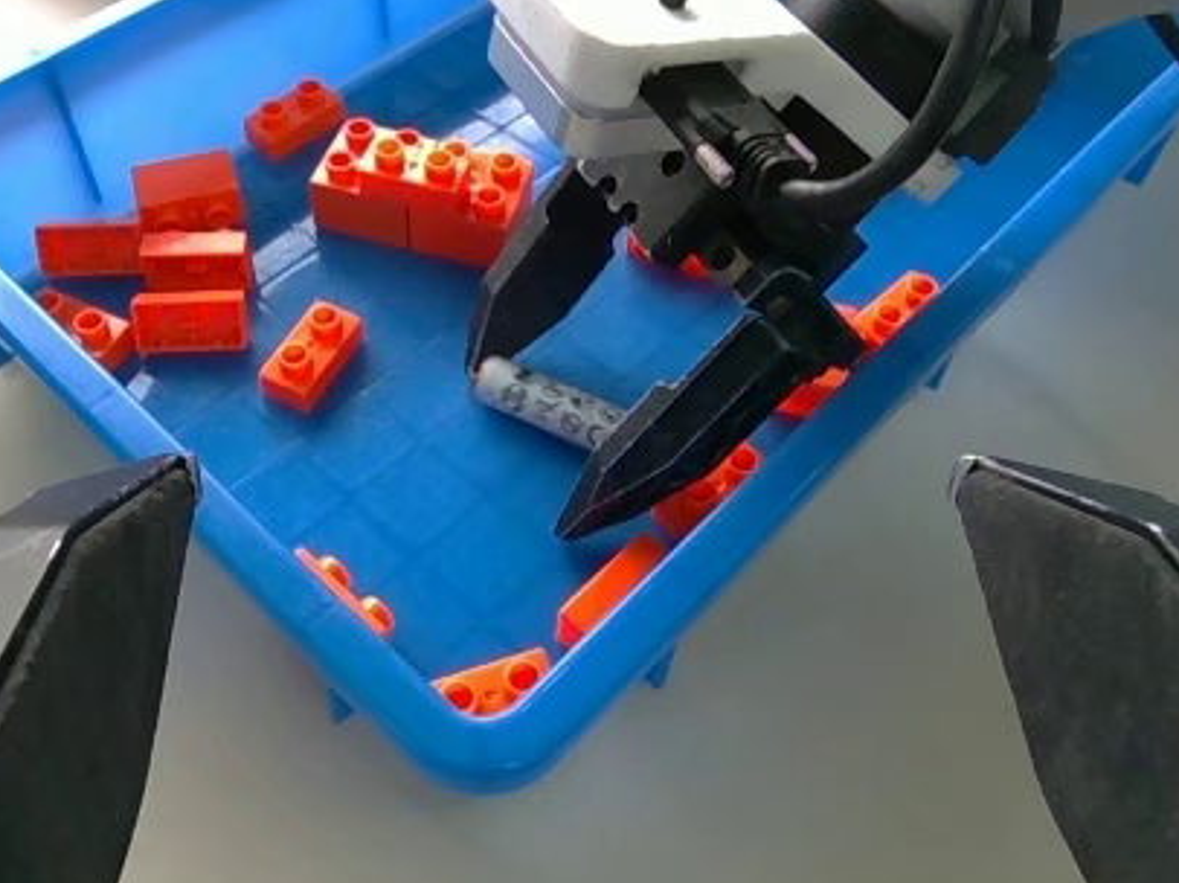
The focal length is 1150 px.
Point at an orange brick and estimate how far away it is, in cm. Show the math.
Location: (303, 367)
Edge pixels: (278, 400), (348, 311)
Size in pixels = √((348 − 278)² + (400 − 311)²) = 113 px
Physical size ≈ 3.0 cm
Depth = focal length × physical size / size in pixels = 1150 × 3.0 / 113 = 30.5 cm
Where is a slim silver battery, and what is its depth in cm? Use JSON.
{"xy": [529, 396], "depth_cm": 29.5}
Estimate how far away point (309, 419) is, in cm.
30.6
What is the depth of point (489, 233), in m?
0.323
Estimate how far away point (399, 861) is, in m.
0.241
